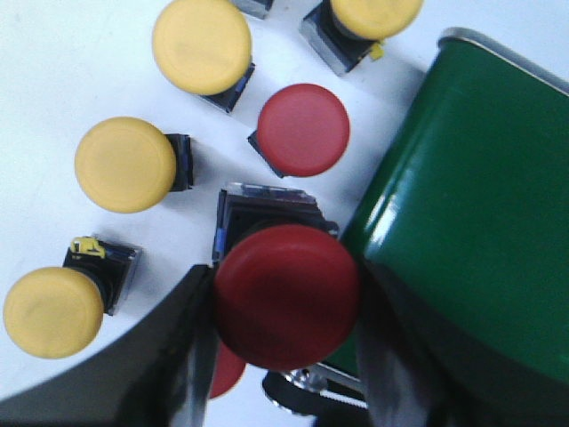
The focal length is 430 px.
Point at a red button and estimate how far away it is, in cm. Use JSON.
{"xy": [303, 128], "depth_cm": 17.6}
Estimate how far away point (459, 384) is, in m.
0.064
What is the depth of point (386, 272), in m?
0.118
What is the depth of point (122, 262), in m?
0.218
